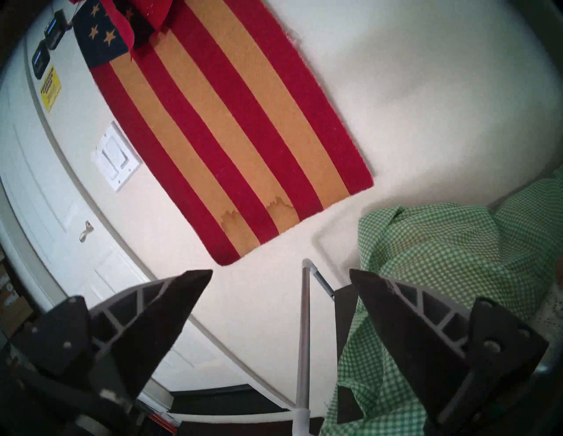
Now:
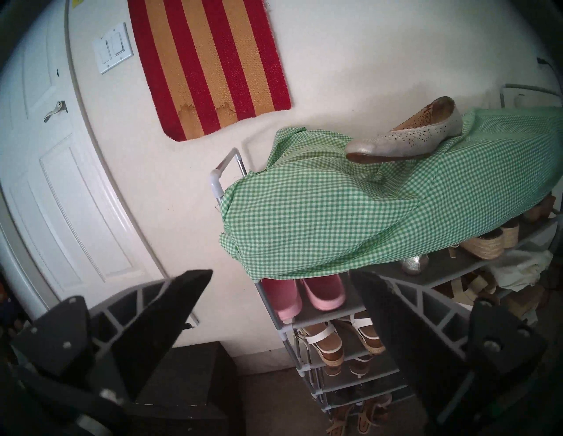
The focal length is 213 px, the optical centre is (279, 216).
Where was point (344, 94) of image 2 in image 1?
[449, 138]
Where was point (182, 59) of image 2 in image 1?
[202, 156]
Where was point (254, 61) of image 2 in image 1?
[301, 130]
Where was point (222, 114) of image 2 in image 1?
[277, 213]
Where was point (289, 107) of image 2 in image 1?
[370, 184]
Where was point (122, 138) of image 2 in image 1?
[169, 258]
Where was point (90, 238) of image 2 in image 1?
hidden
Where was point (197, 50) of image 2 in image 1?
[217, 138]
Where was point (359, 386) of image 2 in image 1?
out of view
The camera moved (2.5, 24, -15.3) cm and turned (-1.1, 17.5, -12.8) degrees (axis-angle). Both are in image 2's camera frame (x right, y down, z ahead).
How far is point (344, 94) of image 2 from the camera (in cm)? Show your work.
In image 1: (449, 138)
Lens distortion: too large to triangulate
Depth by eye ~ 53.7 cm
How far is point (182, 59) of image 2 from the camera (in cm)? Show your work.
In image 1: (202, 156)
Lens distortion: too large to triangulate
Depth by eye ~ 48.1 cm
